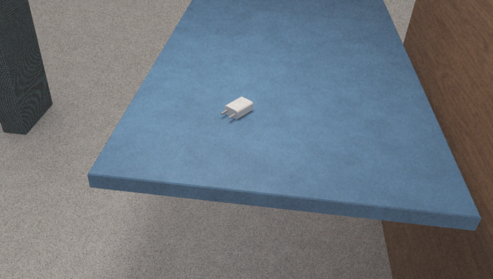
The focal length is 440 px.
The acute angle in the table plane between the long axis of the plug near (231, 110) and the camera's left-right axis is 50°.
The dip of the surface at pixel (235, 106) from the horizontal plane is 1°.
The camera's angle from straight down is 54°.
